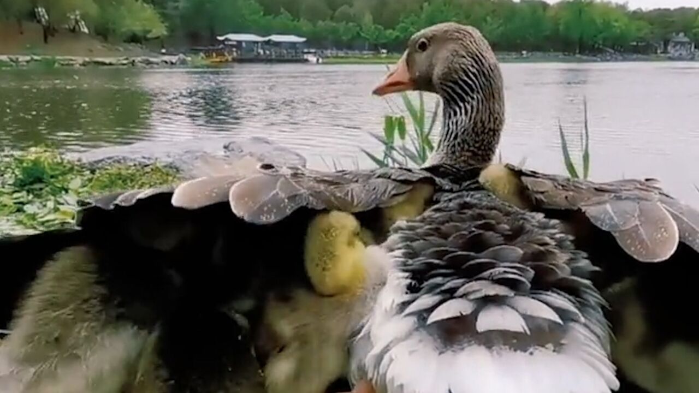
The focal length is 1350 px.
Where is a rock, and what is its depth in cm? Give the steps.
Location: (191, 154)
Opposite edges: (70, 156), (302, 156)
Size in pixels = 302 - 70 = 232 px
Real size ≈ 50.0 cm
Depth = focal length × real size / size in pixels = 1350 × 50.0 / 232 = 290.9 cm
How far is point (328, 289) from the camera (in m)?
1.839
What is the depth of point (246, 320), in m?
1.930
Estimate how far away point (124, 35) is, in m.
2.890
